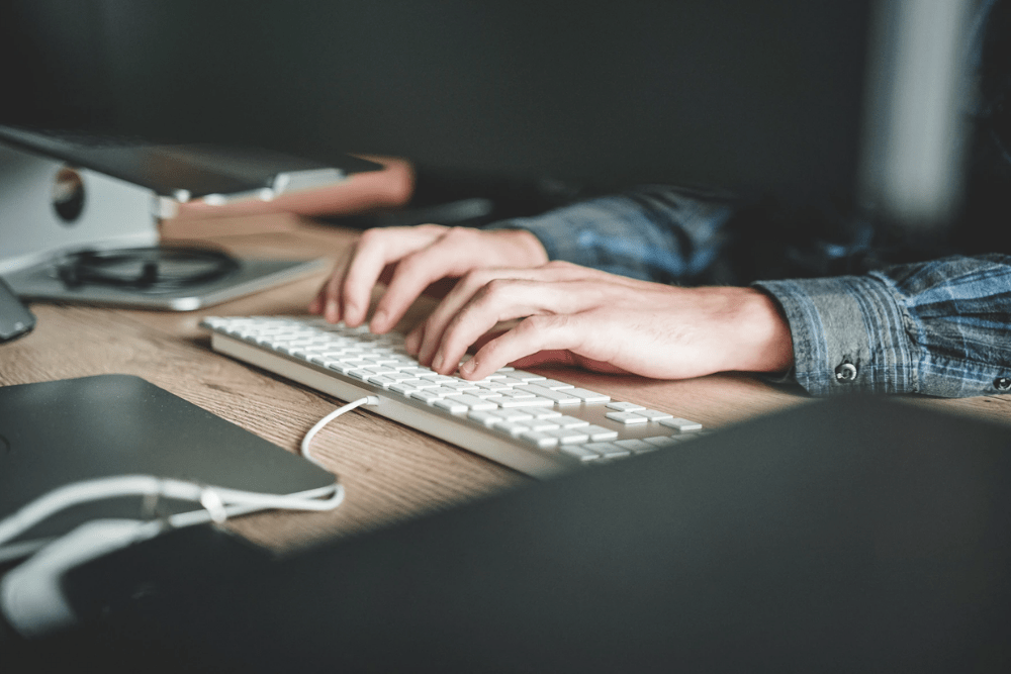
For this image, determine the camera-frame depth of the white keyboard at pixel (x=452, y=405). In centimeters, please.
Roughly 57.1 centimeters
